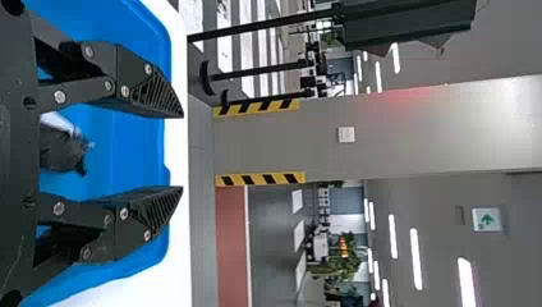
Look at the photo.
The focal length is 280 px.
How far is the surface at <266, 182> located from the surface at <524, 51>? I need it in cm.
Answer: The segment joining the surface at <266, 182> and the surface at <524, 51> has a length of 243.2 centimeters.
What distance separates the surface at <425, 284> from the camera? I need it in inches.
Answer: Measured from the camera, the surface at <425, 284> is 212.3 inches away.
